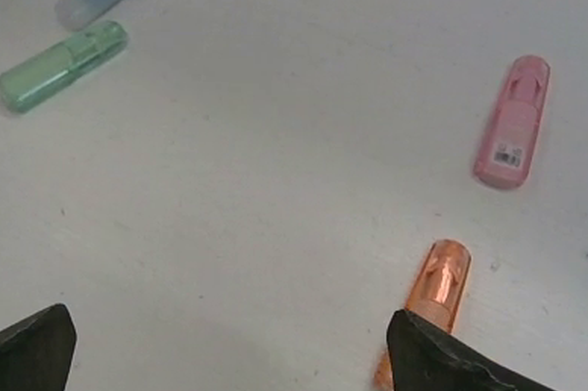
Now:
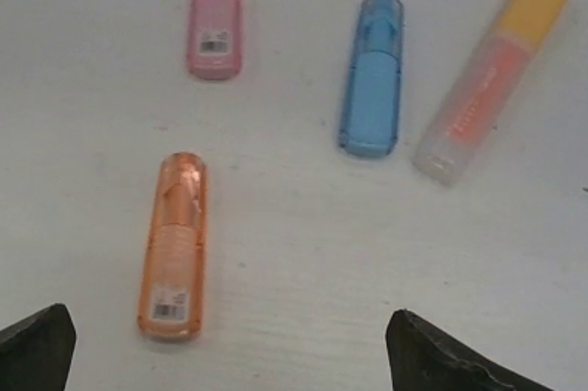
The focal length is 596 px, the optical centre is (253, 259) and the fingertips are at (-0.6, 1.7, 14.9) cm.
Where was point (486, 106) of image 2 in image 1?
out of view
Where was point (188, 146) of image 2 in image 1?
[458, 237]
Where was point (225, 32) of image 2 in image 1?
[519, 149]
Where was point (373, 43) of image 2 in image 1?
out of view
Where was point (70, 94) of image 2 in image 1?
[364, 160]
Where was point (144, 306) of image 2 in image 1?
[384, 364]
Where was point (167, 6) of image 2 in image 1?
[467, 111]
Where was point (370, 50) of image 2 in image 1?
out of view
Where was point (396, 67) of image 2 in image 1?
out of view
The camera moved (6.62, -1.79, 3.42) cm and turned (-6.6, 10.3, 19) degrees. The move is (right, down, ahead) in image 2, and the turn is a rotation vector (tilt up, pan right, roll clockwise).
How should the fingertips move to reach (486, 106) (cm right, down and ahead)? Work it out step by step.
In image 1: out of view, so can't triangulate
Estimated depth ≈ 27.2 cm
Right of the camera = (x - centre x) * depth / focal length = (486 - 253) * 27.2 / 596 = 10.6 cm
Down from the camera = (y - centre y) * depth / focal length = (106 - 259) * 27.2 / 596 = -7.0 cm
Offset = (right, down, depth) - fingertips = (10.6, -7.0, 27.2) - (-0.6, 1.7, 14.9) = (11.2, -8.7, 12.3) cm
If I closed now, would that point be between the fingertips? no
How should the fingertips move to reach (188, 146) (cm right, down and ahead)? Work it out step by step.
In image 1: (458, 237)
Lens distortion: small
Corrected for the turn = (458, 237) rotated by (6.6, -10.3, -19) degrees = (319, 124)
Shift in x = 319 - 188 = 131 px
Pixels from centre = 319 - 253 = 66 px
Depth = (focal length * move right - pixels from centre * move ahead) / shift = (596 * 6.62 - 66 * 3.42) / 131 = (3945.52 - 225.72) / 131 = 3719.8 / 131 = 28.4 cm
Right of the camera = (x - centre x) * depth / focal length = (188 - 253) * 28.4 / 596 = -3.1 cm
Down from the camera = (y - centre y) * depth / focal length = (146 - 259) * 28.4 / 596 = -5.4 cm
Offset = (right, down, depth) - fingertips = (-3.1, -5.4, 28.4) - (-0.6, 1.7, 14.9) = (-2.5, -7.1, 13.5) cm
If I closed now, would that point be between the fingertips? no
